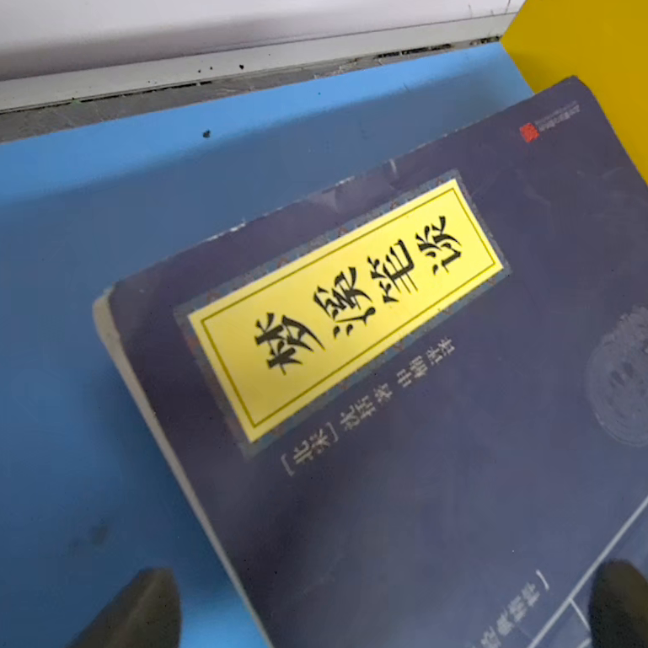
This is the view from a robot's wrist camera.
the pale-yellow title label_width (mm) = 30
Euclidean distance the navy book at (442, 374) to the pale-yellow title label at (291, 332) (mm) = 43
depth at the pale-yellow title label (mm) = 135
